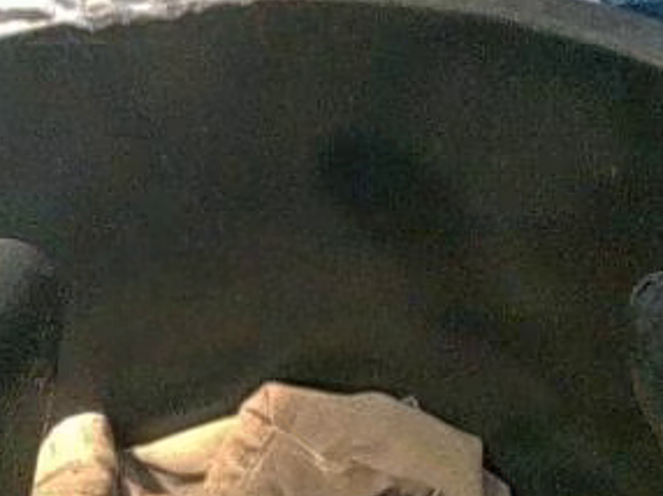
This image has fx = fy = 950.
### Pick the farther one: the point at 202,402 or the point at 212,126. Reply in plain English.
Of the two, the point at 202,402 and the point at 212,126, the farther is the point at 202,402.

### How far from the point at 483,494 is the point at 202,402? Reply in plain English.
The straight-line distance between the point at 202,402 and the point at 483,494 is 8.9 centimeters.

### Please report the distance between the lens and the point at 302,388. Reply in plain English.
The point at 302,388 has a depth from the camera of 29.2 centimeters.

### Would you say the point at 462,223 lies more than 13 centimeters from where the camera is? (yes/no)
Yes.

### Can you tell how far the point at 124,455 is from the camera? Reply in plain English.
The point at 124,455 sits 30.2 centimeters from the camera.

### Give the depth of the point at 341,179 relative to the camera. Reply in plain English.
Along the camera's viewing axis, the point at 341,179 is 23.5 centimeters out.

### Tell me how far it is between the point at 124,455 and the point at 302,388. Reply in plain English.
In the real scene, the point at 124,455 and the point at 302,388 are separated by 6.3 centimeters, point to point.

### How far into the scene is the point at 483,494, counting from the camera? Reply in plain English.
The estimated depth of the point at 483,494 from the camera is 27.8 centimeters.

